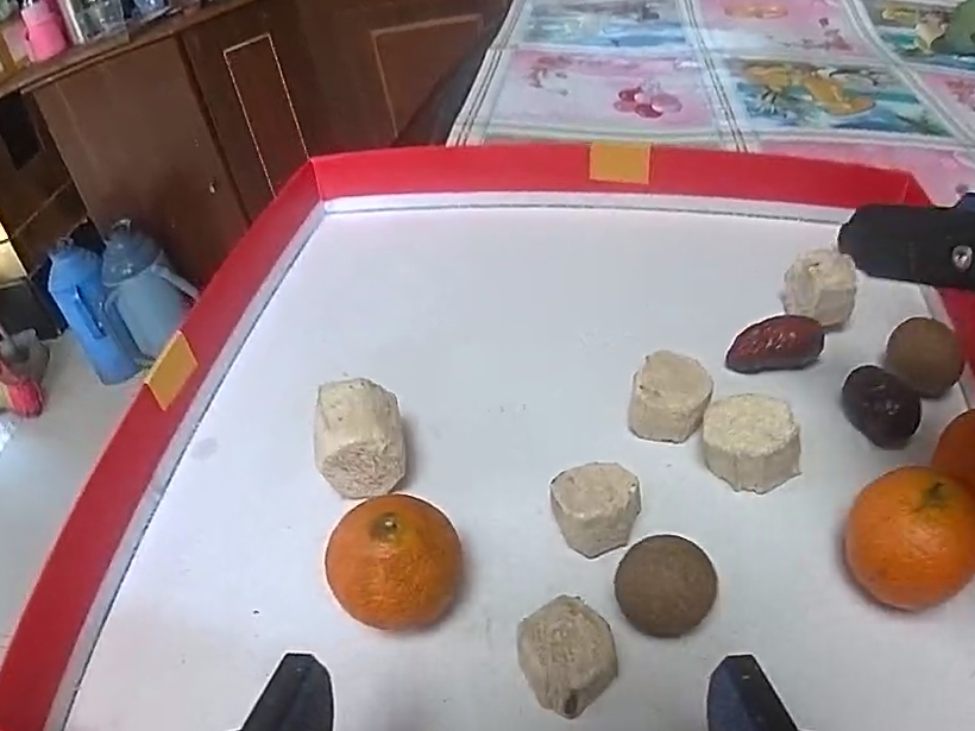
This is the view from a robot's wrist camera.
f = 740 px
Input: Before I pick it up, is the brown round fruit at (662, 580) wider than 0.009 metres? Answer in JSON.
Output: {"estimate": true}
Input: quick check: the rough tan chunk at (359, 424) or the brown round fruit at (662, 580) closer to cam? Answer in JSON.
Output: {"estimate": "brown round fruit"}
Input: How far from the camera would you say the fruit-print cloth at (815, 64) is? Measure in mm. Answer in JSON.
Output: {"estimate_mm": 418}
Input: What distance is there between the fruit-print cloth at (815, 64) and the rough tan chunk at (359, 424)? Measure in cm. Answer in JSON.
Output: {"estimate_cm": 43.2}
